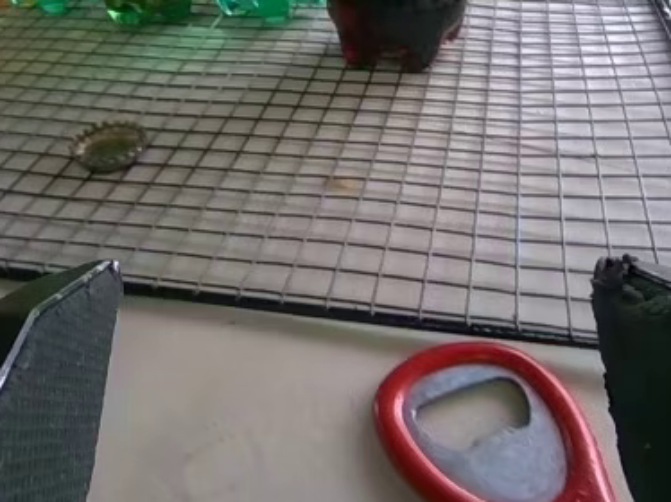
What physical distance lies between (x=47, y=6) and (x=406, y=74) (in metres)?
0.205

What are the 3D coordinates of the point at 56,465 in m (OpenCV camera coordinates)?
(-0.029, 0.023, 0.074)

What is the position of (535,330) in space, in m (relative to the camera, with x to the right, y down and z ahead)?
(0.052, 0.021, 0.190)

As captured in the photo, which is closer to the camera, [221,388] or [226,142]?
[221,388]

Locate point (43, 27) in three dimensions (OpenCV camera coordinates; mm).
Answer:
(-154, -118, 357)

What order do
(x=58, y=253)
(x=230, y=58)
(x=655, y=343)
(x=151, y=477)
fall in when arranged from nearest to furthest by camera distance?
(x=655, y=343), (x=151, y=477), (x=58, y=253), (x=230, y=58)

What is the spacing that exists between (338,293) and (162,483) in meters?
0.071

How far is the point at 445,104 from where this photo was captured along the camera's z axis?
0.283 metres

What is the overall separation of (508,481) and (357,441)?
34 mm

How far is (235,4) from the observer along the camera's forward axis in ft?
1.136

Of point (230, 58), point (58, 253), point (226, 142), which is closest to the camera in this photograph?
point (58, 253)

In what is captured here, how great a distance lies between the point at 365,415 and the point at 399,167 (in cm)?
10.4

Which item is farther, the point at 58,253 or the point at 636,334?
the point at 58,253

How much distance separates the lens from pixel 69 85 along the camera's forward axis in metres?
0.309

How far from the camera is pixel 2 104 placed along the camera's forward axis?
0.295 m

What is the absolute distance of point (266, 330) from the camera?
0.194 metres

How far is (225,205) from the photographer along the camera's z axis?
0.777ft

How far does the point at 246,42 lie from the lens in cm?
33.5

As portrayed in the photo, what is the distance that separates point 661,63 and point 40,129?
25.7 cm

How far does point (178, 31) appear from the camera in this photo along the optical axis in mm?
347

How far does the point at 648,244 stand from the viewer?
0.214 m

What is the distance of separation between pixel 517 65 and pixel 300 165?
11.6 centimetres

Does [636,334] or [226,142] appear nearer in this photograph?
[636,334]
